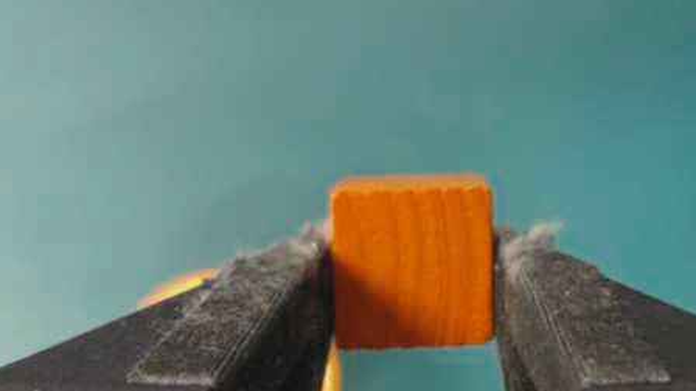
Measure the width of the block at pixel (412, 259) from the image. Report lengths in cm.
Around 2.2 centimetres.
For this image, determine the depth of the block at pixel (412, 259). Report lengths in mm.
Around 141 millimetres.
